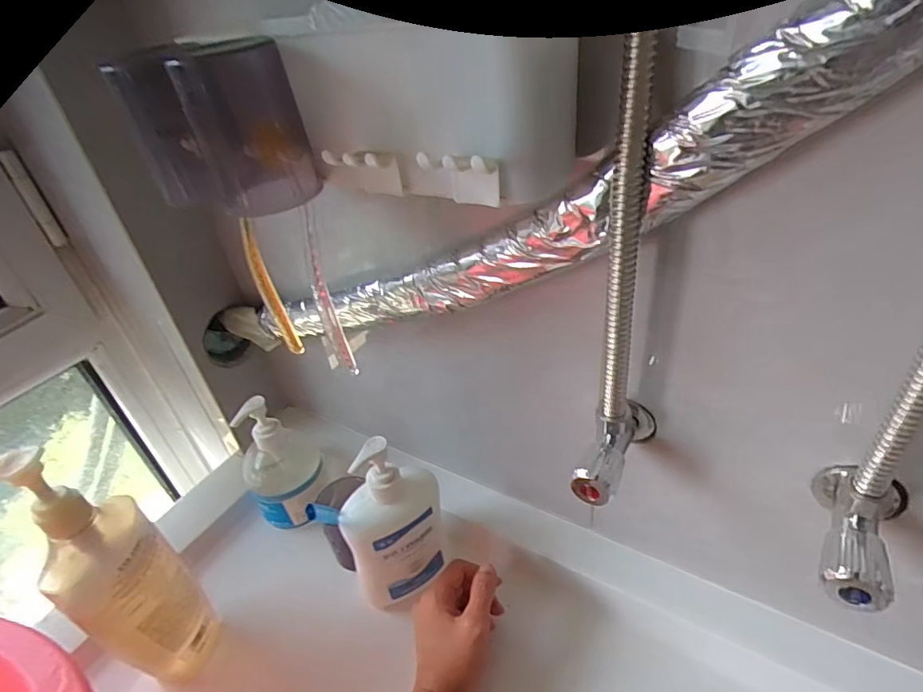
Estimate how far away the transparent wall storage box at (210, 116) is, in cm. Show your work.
Edges: (183, 42), (244, 218)
Actual size ≈ 11.2 cm
Size in pixels = √((244 - 183)² + (218 - 42)²) = 186 px
Focal length ≈ 510 px
Distance = focal length · actual size / size in pixels = 510 · 11.2 / 186 = 30.7 cm
